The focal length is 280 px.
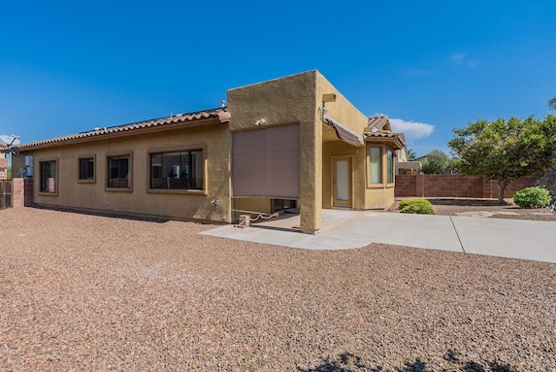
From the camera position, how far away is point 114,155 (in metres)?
15.2

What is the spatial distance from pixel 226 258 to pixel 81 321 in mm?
3512

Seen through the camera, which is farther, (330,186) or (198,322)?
(330,186)

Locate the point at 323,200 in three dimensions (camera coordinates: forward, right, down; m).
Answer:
(16.83, 2.67, 0.85)

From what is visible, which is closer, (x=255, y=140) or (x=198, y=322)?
(x=198, y=322)

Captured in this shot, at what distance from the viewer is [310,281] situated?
5.58 metres

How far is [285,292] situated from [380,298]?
62.7 inches

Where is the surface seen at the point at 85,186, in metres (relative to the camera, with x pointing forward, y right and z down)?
(16.54, -11.42, 0.05)

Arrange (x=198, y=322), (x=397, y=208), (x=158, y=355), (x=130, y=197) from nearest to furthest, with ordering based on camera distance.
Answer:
1. (x=158, y=355)
2. (x=198, y=322)
3. (x=130, y=197)
4. (x=397, y=208)

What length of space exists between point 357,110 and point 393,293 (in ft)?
41.4

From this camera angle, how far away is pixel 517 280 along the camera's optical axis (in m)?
5.60

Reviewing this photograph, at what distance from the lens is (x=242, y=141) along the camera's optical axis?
37.7 ft

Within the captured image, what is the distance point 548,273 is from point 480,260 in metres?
1.14

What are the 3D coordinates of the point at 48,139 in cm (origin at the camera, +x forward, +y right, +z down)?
(1836, -1522, -309)

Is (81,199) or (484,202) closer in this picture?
(81,199)

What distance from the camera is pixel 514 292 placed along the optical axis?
5.02 meters

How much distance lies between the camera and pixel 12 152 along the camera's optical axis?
21.1 meters

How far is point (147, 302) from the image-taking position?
4550mm

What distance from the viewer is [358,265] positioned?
6.53 metres

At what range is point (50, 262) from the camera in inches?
261

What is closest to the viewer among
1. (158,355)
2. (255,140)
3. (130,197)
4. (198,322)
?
(158,355)

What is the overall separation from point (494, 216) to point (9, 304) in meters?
18.1

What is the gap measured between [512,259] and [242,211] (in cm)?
869
